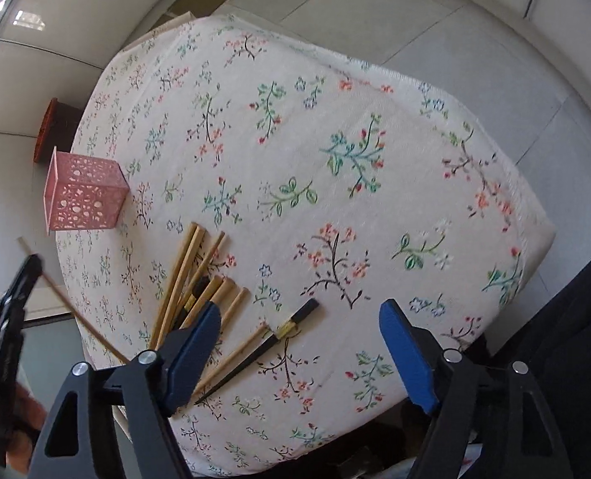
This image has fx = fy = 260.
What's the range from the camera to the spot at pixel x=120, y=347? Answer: Around 29.8 centimeters
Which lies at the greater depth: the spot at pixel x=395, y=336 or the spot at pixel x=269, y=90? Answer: The spot at pixel x=269, y=90
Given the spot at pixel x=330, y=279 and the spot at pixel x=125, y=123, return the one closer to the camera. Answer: The spot at pixel x=330, y=279
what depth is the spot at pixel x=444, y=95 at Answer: Around 14.5 centimeters
